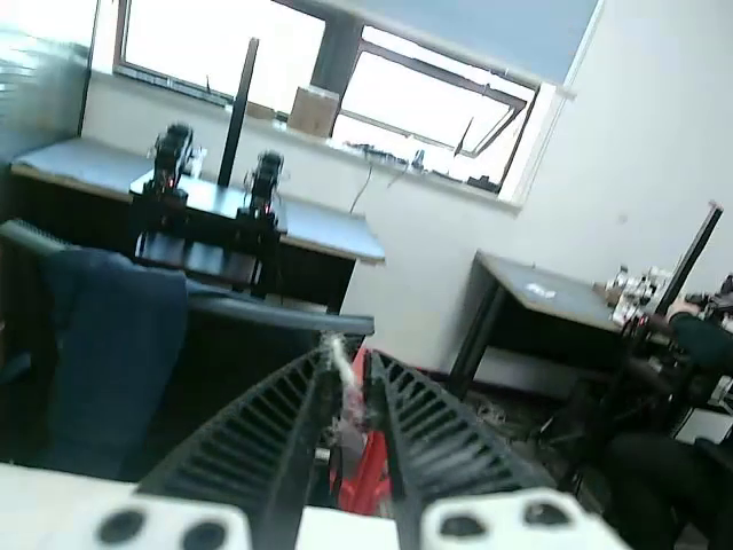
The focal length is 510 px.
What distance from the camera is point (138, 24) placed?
174.8 centimetres

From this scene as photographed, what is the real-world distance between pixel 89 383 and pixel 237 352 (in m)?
0.198

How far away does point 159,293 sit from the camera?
66.3 centimetres

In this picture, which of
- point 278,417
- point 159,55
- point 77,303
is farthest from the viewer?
point 159,55

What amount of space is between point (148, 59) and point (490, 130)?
129.7cm

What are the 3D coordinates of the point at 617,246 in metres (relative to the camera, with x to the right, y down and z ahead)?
(1.111, -0.130, 2.388)

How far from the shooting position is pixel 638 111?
2.159 m

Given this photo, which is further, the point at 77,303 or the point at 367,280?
the point at 367,280

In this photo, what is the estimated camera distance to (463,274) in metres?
2.319

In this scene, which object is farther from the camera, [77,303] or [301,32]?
[301,32]

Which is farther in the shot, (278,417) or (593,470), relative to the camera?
(593,470)

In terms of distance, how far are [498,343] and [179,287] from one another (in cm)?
192.8

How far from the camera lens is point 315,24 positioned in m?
1.840

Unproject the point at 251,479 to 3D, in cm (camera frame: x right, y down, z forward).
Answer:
(-2.1, 3.5, 8.8)

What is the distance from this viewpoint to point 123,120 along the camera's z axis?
186.0 cm

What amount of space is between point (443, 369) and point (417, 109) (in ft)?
4.003

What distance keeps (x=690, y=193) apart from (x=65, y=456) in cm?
252.7

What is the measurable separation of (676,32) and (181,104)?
1928 millimetres

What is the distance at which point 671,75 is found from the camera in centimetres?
211.8

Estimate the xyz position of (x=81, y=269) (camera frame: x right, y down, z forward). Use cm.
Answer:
(-35.4, -0.6, 62.3)

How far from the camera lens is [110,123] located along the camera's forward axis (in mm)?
1853

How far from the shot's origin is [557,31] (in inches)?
76.39

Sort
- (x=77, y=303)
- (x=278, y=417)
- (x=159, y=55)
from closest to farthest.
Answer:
(x=278, y=417) < (x=77, y=303) < (x=159, y=55)
